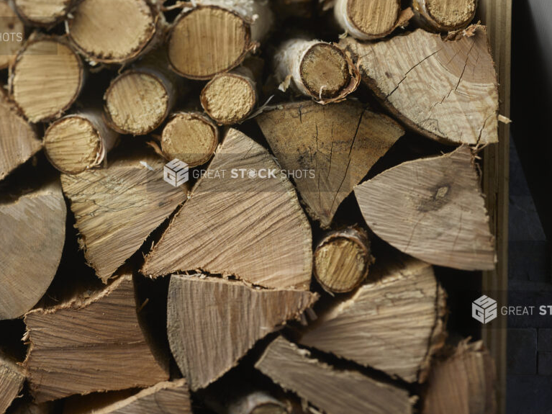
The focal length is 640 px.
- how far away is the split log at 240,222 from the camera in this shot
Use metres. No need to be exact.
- 0.49 metres.
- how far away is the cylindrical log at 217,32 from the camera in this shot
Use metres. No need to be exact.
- 0.49 metres.
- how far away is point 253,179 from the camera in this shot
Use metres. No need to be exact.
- 0.48 metres.
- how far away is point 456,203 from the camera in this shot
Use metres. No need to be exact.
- 0.49 metres.
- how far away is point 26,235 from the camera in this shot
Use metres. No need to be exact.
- 0.50 metres.
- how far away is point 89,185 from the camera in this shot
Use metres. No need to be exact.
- 0.49 metres.
